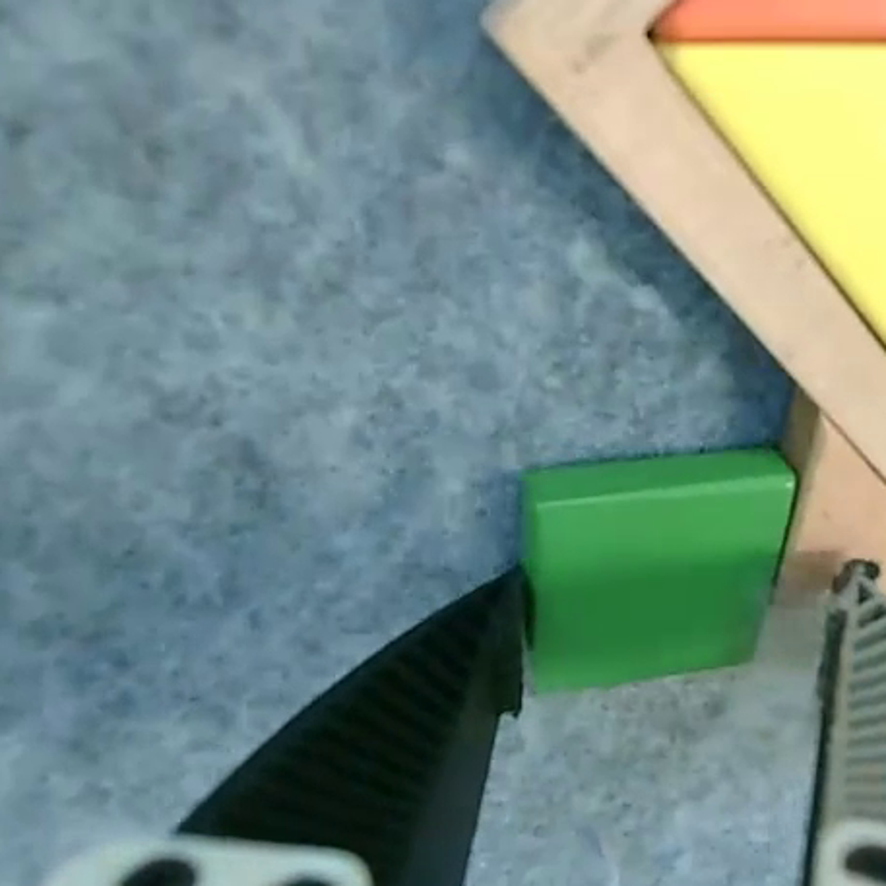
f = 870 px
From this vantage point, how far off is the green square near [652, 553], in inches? 4.5
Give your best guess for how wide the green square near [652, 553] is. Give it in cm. 3.5
